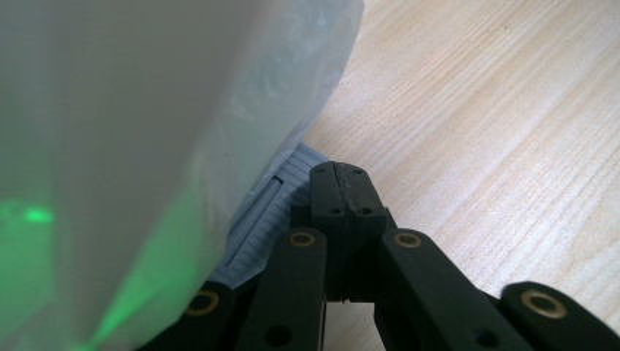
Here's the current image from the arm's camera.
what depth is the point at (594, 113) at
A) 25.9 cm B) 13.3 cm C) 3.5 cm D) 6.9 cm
B
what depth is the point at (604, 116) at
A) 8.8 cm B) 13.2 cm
B
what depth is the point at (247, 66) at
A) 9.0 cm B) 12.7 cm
B
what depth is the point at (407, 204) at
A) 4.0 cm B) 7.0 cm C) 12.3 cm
C
